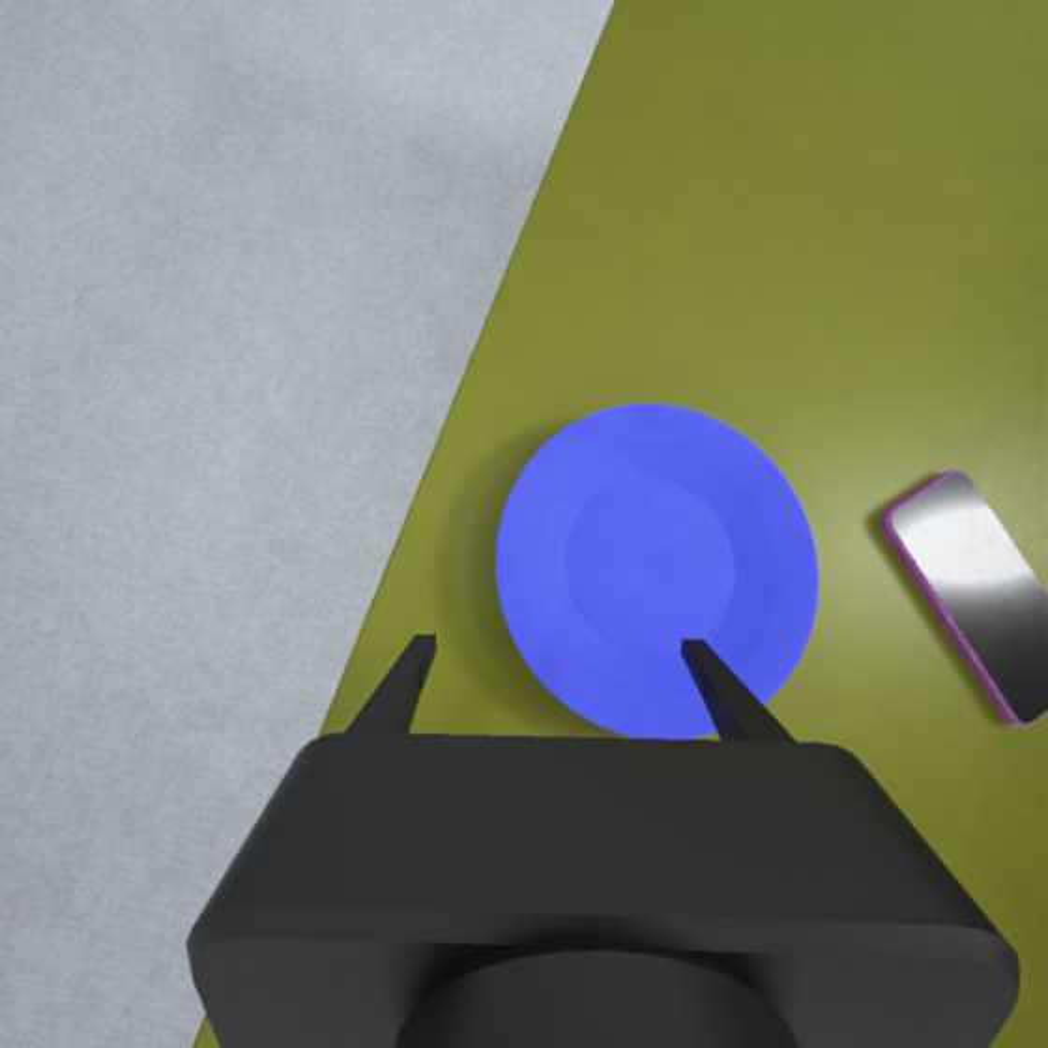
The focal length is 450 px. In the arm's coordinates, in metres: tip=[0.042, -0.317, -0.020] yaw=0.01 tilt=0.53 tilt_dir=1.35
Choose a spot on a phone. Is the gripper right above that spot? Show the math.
Phone: pixel (977, 590)
Going straight down, the gripper lands at: (537, 632)
Error right in the image ≈ 0.267 m
Error up in the image ≈ 0.026 m
Image right, in the arm's axes = (cos(yaw), sin(yaw)) = (cos(0.01), sin(0.01)) = (1.000, 0.010)
Image up, in the arm's axes = (-sin(yaw), cos(yaw)) = (-0.010, 1.000)
Move = error right * image right + error up * image up = 0.267 * (1.000, 0.010) + 0.026 * (-0.010, 1.000) = (0.267, 0.029) m
New position = tip + move = (0.042, -0.317) + (0.267, 0.029) = (0.309, -0.288) m
Distance to move = sqrt(0.267^2 + 0.029^2) = 0.269 m
Lined up (within 0.02 m)? 0.269 >= 0.02, so no
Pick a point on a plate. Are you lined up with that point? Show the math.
Plate: pixel (654, 566)
Going straight down, the gripper lands at: (537, 632)
Error right in the image ≈ 0.067 m
Error up in the image ≈ 0.036 m
Image right, in the arm's axes = (cos(yaw), sin(yaw)) = (cos(0.01), sin(0.01)) = (1.000, 0.010)
Image up, in the arm's axes = (-sin(yaw), cos(yaw)) = (-0.010, 1.000)
Move = error right * image right + error up * image up = 0.067 * (1.000, 0.010) + 0.036 * (-0.010, 1.000) = (0.067, 0.037) m
New position = tip + move = (0.042, -0.317) + (0.067, 0.037) = (0.109, -0.280) m
Distance to move = sqrt(0.067^2 + 0.037^2) = 0.077 m
Lined up (within 0.02 m)? 0.077 >= 0.02, so no
